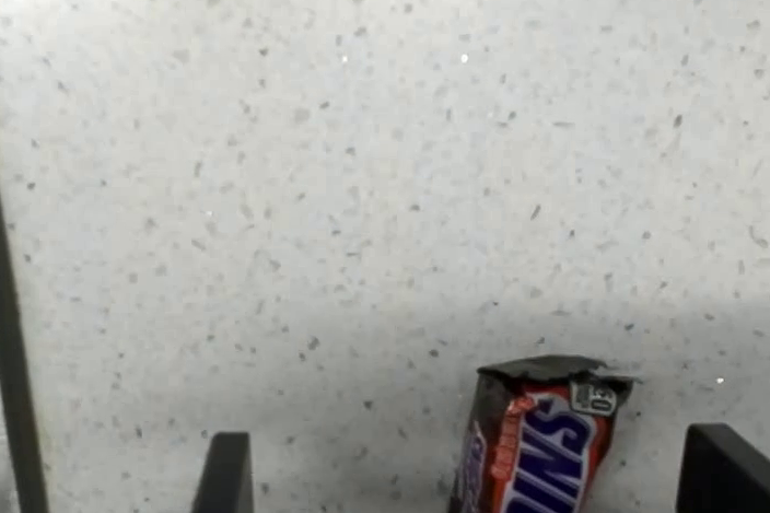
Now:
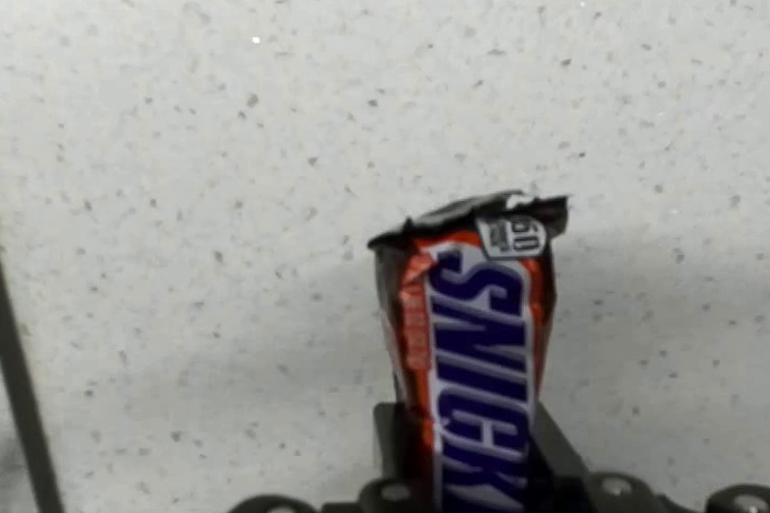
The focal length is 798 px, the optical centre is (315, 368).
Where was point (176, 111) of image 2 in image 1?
[237, 349]
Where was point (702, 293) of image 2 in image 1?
out of view
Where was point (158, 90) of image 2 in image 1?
[220, 329]
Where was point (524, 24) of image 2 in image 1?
[589, 292]
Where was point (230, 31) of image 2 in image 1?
[298, 279]
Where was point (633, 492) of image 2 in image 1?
on the gripper
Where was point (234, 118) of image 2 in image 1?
[294, 360]
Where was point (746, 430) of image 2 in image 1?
out of view
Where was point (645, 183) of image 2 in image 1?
hidden
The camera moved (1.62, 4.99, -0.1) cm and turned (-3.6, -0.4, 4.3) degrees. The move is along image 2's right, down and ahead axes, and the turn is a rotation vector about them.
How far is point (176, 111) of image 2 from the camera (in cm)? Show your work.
In image 1: (237, 349)
Lens distortion: small
With the camera's turn undone = (237, 349) rotated by (3.6, 0.4, -4.3) degrees = (239, 304)
Parallax in y = 304 − 111 = 193 px
Pixels from centre = 304 − 368 = -64 px
Depth = (focal length × move down − pixels from centre × move ahead) ÷ parallax = (798 × 4.99 − (-64) × (-0.1)) ÷ 193 = (3982.02 − 6.4) ÷ 193 = 3975.62 ÷ 193 = 20.6 cm
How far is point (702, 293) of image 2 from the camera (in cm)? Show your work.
In image 1: out of view, so can't triangulate
Estimated depth ≈ 22.7 cm
